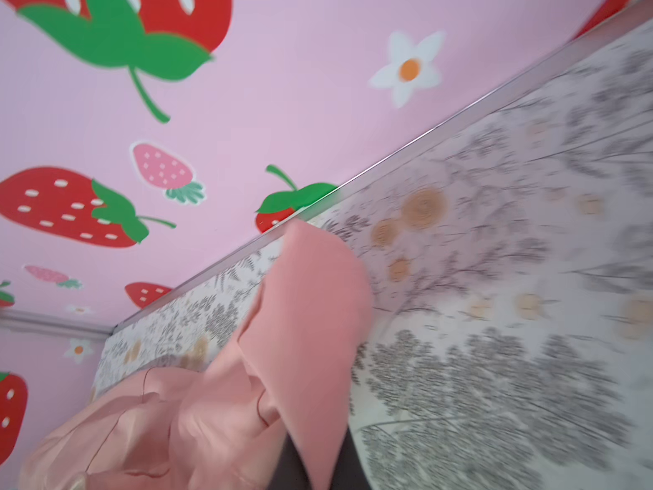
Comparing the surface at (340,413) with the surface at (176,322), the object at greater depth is the surface at (176,322).
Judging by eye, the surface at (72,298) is 60.4 cm from the camera.
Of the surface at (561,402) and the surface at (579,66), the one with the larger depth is the surface at (579,66).
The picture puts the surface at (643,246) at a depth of 15.6 cm.
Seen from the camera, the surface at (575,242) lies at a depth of 17.5 cm.
